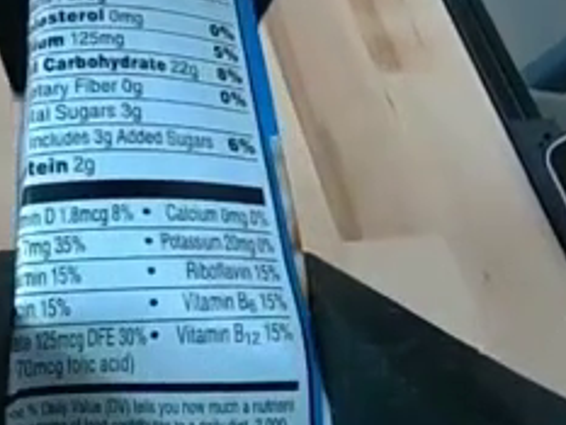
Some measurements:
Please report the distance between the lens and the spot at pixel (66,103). About 9.4cm from the camera.
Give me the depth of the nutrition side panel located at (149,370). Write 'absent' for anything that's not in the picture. Approximately 8.4cm.
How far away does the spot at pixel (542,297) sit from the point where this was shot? Roughly 31.8cm from the viewpoint.
